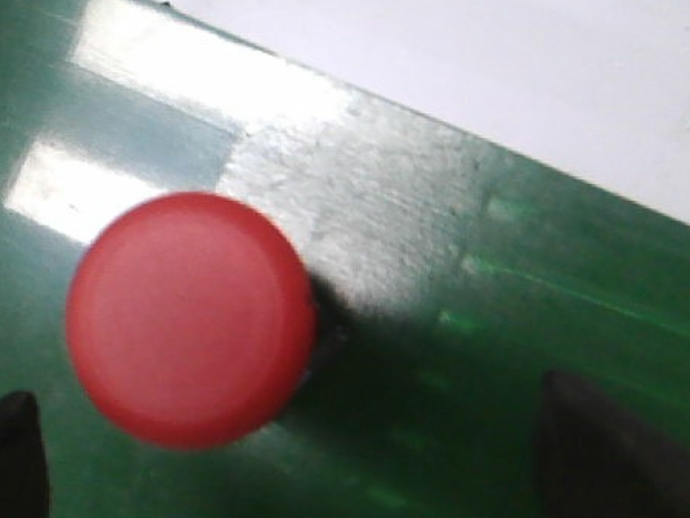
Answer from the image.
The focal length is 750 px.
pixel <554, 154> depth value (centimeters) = 25.9
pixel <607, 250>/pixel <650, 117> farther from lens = pixel <650, 117>
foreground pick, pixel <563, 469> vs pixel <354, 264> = pixel <563, 469>
